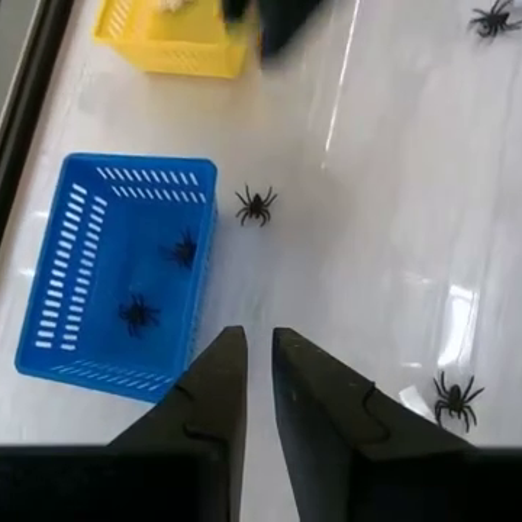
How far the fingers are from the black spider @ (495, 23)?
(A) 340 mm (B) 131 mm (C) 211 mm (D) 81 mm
(A)
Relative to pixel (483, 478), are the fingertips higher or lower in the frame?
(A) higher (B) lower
(A)
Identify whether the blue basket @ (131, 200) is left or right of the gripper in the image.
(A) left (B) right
(A)
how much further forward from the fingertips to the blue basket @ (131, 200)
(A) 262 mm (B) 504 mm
(A)
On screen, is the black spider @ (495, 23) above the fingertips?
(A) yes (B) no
(A)
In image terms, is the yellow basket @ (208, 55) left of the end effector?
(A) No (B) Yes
(B)
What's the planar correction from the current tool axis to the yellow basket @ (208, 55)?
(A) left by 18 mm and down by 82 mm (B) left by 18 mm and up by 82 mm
(B)
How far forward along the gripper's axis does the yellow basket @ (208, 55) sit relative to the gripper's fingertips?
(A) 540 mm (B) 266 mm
(B)
